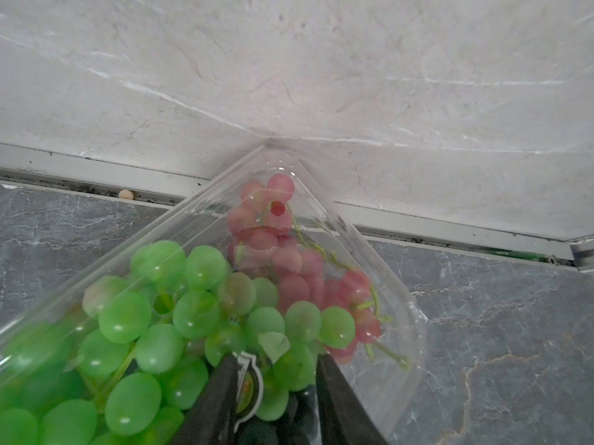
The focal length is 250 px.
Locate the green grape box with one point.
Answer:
[168, 308]

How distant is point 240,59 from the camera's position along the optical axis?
4.70 inches

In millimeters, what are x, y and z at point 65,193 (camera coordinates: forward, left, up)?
(168, 167, 20)

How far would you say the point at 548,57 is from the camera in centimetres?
12.3

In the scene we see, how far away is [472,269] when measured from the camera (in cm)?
26.6

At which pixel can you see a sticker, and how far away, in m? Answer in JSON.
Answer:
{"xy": [251, 385], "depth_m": 0.075}

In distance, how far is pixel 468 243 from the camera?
297 millimetres

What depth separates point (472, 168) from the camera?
0.660 ft

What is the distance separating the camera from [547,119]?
0.158 m

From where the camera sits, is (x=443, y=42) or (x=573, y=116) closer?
(x=443, y=42)

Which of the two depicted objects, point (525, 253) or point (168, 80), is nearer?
point (168, 80)

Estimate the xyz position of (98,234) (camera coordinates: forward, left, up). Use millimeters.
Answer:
(167, 141, -8)

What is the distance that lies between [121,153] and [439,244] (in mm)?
320

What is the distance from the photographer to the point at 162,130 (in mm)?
164

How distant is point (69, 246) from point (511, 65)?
0.273m

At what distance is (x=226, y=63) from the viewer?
121 millimetres

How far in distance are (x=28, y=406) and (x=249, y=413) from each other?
3.35 inches

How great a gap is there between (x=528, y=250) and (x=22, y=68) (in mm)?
478

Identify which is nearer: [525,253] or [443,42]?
[443,42]
